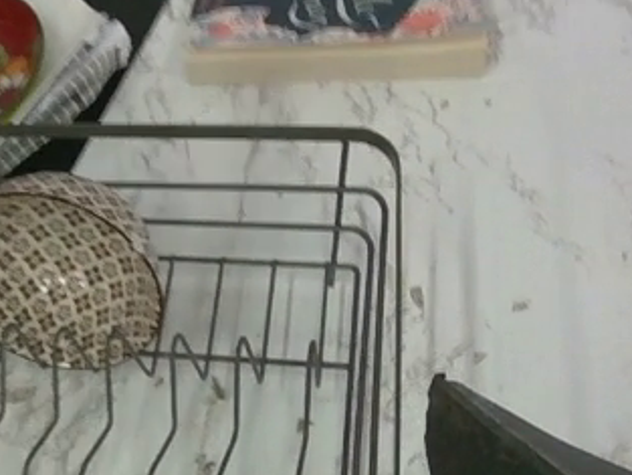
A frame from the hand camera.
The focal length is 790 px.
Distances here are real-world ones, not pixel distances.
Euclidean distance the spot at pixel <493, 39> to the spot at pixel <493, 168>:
0.11 meters
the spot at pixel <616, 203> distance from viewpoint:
0.49 meters
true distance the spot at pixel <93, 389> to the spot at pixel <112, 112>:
0.21 meters
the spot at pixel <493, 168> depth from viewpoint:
0.51 meters
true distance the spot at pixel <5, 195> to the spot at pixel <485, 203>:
0.28 meters
